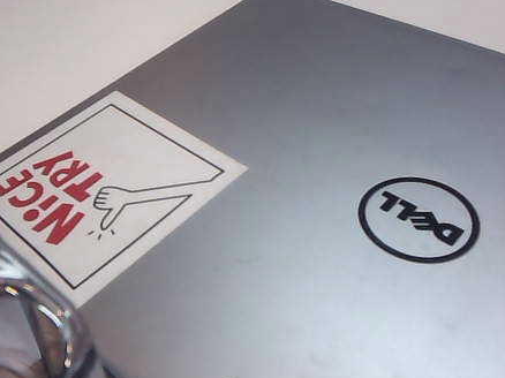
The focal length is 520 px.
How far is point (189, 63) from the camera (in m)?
0.274
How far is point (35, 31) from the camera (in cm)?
35.9
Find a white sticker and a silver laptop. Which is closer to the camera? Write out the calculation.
White sticker: at (106, 183), depth ≈ 22.1 cm
Silver laptop: at (362, 281), depth ≈ 17.5 cm
Compare the depths: 17.5 < 22.1
Closer: silver laptop
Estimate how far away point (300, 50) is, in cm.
27.0
